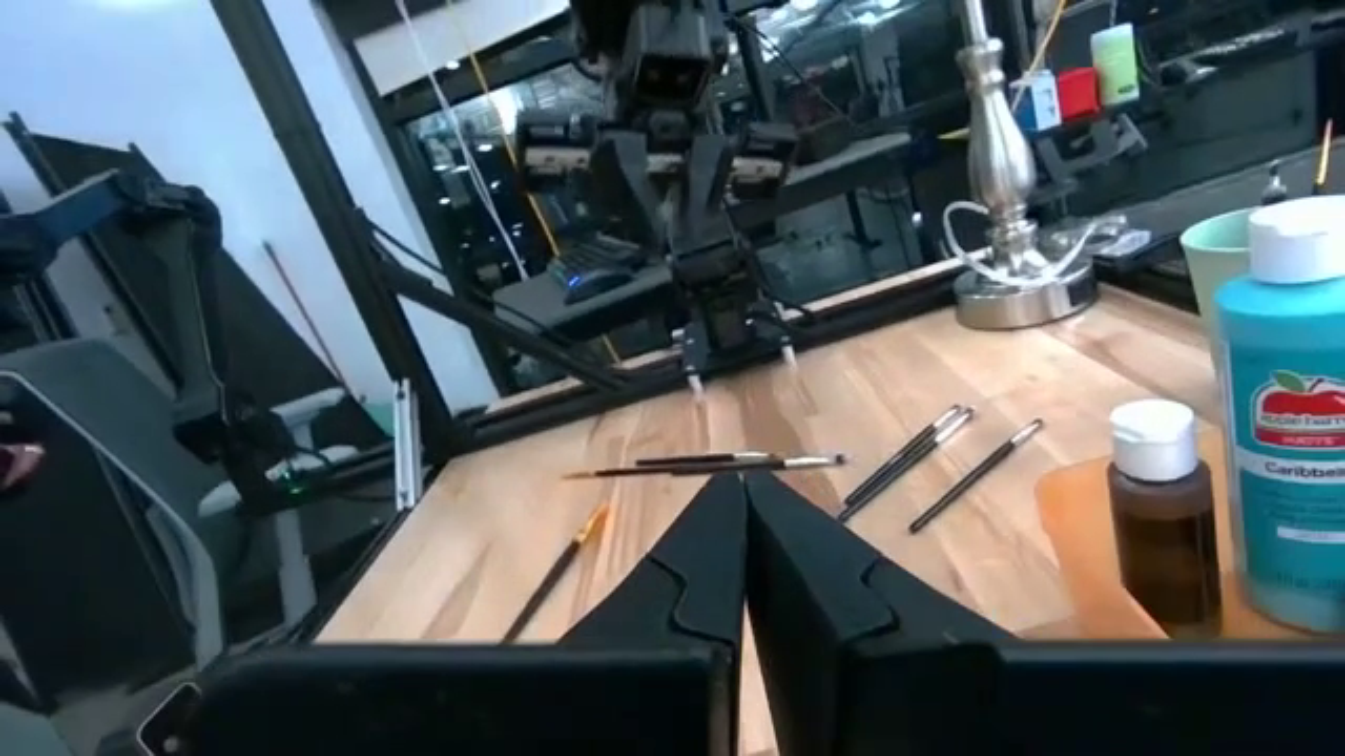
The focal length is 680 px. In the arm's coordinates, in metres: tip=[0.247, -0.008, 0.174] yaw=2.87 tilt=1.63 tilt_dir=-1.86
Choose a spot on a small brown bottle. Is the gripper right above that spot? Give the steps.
Small brown bottle: at (1161, 490)
Going straight down, the gripper lands: below the picture
Gap right in the picture ≈ 0.137 m
Gap up in the picture ≈ 0.130 m
Picture right, in the arm's axes = (cos(yaw), sin(yaw)) = (cos(2.87), sin(2.87)) = (-0.963, 0.268)
Picture up, in the arm's axes = (-sin(yaw), cos(yaw)) = (-0.268, -0.963)
Move = gap right × picture right + gap up × picture up = 0.137 × (-0.963, 0.268) + 0.130 × (-0.268, -0.963) = (-0.167, -0.088) m
Target = tip + move = (0.247, -0.008) + (-0.167, -0.088) = (0.080, -0.096) m
Length of the move = √((-0.167)² + (-0.088)²) = 0.189 m
Lined up (within 0.02 m)? 0.189 ≥ 0.02, so no
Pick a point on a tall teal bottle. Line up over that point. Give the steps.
Tall teal bottle: at (1283, 305)
Going straight down, the gripper lands: below the picture
Gap right in the picture ≈ 0.180 m
Gap up in the picture ≈ 0.123 m
Picture right, in the arm's axes = (cos(yaw), sin(yaw)) = (cos(2.87), sin(2.87)) = (-0.963, 0.268)
Picture up, in the arm's axes = (-sin(yaw), cos(yaw)) = (-0.268, -0.963)
Move = gap right × picture right + gap up × picture up = 0.180 × (-0.963, 0.268) + 0.123 × (-0.268, -0.963) = (-0.206, -0.070) m
Target = tip + move = (0.247, -0.008) + (-0.206, -0.070) = (0.041, -0.078) m
Length of the move = √((-0.206)² + (-0.070)²) = 0.218 m
Already lined up (within 0.02 m)? 0.218 ≥ 0.02, so no
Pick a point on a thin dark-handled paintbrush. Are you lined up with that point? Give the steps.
Thin dark-handled paintbrush: at (591, 528)
Going straight down, the gripper lands: below the picture
Gap right in the picture ≈ -0.149 m
Gap up in the picture ≈ 0.371 m
Picture right, in the arm's axes = (cos(yaw), sin(yaw)) = (cos(2.87), sin(2.87)) = (-0.963, 0.268)
Picture up, in the arm's axes = (-sin(yaw), cos(yaw)) = (-0.268, -0.963)
Move = gap right × picture right + gap up × picture up = -0.149 × (-0.963, 0.268) + 0.371 × (-0.268, -0.963) = (0.044, -0.397) m
Target = tip + move = (0.247, -0.008) + (0.044, -0.397) = (0.291, -0.405) m
Length of the move = √(0.044² + (-0.397)²) = 0.399 m
Lined up (within 0.02 m)? 0.399 ≥ 0.02, so no
